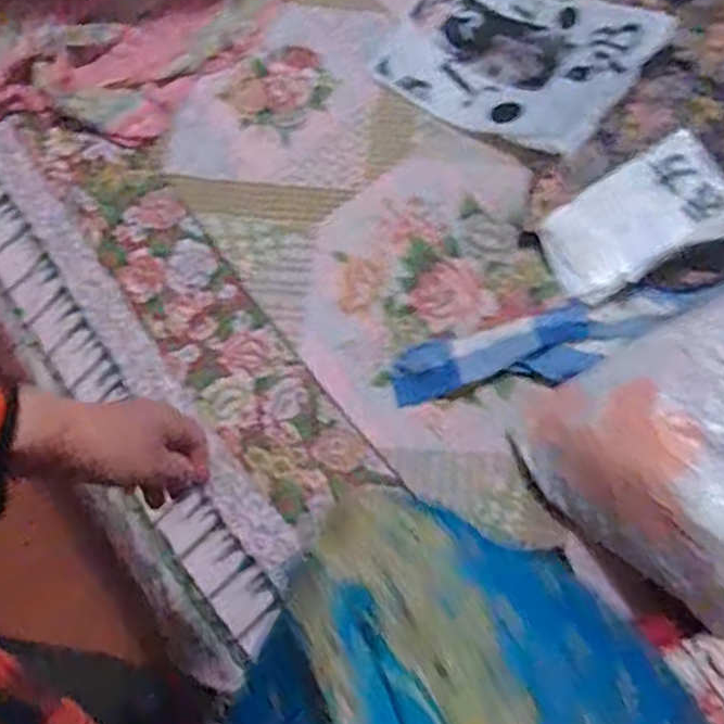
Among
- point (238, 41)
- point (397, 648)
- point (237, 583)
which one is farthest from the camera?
point (238, 41)

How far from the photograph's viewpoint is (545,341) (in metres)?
0.89

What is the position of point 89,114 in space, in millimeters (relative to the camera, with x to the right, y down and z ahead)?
(-349, -317, 994)

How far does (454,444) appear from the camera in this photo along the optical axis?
34.81 inches

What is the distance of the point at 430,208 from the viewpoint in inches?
38.11

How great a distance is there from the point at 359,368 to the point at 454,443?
0.451 ft

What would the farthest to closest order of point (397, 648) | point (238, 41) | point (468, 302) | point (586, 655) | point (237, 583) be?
point (238, 41), point (468, 302), point (237, 583), point (586, 655), point (397, 648)

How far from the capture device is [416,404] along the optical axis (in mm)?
897

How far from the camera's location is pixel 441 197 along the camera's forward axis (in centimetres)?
97.2

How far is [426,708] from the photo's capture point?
13.35 inches

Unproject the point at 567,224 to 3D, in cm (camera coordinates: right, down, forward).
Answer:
(24.3, -16.4, 93.9)

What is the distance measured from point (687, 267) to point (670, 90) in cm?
26.7

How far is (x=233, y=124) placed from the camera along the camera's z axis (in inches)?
39.98

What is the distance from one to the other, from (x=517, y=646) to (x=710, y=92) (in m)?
0.90

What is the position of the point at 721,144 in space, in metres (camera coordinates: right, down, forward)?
(0.465, -0.281, 1.028)

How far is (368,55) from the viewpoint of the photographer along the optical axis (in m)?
1.05

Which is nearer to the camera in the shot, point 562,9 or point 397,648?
point 397,648

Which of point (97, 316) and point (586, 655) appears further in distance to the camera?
point (97, 316)

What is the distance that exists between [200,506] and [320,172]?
442 mm

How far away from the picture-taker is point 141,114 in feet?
3.29

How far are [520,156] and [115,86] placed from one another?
52.7cm

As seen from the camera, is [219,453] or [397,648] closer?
[397,648]

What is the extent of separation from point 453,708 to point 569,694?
0.216 ft
